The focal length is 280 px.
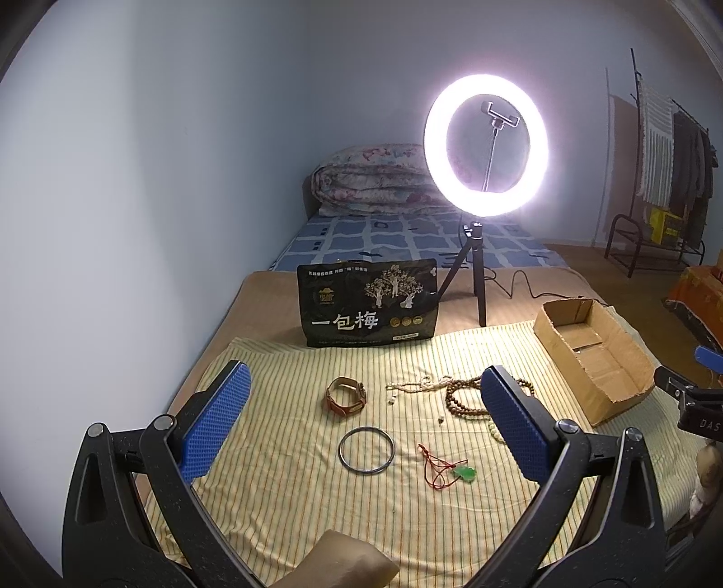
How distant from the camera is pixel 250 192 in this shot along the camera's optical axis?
0.706 m

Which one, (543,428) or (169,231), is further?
(169,231)

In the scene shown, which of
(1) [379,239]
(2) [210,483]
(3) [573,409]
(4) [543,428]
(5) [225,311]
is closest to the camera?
(4) [543,428]

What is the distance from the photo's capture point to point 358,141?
1.527 m

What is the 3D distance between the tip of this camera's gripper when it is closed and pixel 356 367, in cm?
33.0

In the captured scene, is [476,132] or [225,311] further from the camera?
[225,311]

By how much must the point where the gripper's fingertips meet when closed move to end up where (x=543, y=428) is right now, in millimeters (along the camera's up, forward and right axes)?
(-8, -69, 54)

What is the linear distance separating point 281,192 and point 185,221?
1.806ft

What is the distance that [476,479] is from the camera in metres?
0.257

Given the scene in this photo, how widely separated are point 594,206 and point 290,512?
8.217 ft

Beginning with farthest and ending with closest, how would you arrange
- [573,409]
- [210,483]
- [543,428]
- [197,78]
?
[197,78] > [573,409] > [210,483] > [543,428]

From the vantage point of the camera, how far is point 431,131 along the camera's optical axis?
0.377 metres

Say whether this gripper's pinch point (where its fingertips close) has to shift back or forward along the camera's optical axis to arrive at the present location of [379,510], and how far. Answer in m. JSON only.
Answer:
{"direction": "forward", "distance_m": 0.109}

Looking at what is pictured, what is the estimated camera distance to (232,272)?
626 millimetres

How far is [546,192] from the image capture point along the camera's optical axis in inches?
63.24

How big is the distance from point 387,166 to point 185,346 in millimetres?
1052

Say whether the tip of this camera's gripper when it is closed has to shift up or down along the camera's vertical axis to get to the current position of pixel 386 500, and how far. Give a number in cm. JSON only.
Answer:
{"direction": "down", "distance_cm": 21.2}

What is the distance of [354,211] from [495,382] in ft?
4.040

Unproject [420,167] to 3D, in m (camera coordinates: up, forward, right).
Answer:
(0.525, 1.137, 0.260)

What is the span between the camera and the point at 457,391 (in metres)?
0.385

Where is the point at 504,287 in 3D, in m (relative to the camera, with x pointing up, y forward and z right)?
(-0.006, 0.641, 0.362)

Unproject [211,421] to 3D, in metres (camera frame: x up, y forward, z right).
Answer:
(-0.045, 0.074, -0.050)

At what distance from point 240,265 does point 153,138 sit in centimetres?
40.1

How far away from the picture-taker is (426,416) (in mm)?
353

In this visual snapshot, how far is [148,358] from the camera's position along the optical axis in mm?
332

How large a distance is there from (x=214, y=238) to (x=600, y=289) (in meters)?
1.849

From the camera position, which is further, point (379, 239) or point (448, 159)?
point (379, 239)
